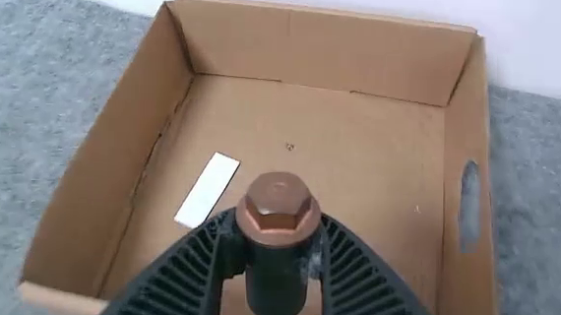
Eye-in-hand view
I'm curious how long the label is.
(A) 2.1 in
(B) 4.4 in
(C) 9.5 in
(A)
Please report the distance between the lens and the black sleeve.
(A) 4.8 in
(B) 10.6 in
(A)
What's the camera's distance to the cardboard box?
(A) 8.1 in
(B) 5.5 in
(C) 11.9 in
(D) 3.7 in
(C)
Which of the bolt and the label is at the greater distance from the camera?
(A) the label
(B) the bolt
(A)
